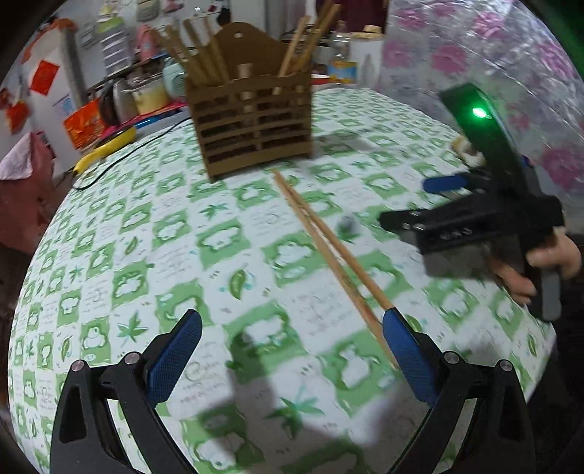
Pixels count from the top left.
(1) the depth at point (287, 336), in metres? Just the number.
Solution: 0.132
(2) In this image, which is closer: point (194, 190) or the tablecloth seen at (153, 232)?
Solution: tablecloth seen at (153, 232)
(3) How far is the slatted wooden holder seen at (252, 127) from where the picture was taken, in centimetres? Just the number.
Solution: 22.4
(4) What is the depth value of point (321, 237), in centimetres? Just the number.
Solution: 18.5
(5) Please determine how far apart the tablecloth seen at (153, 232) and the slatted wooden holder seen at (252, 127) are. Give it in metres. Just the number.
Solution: 0.156
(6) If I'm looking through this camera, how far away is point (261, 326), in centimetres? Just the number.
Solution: 13.7
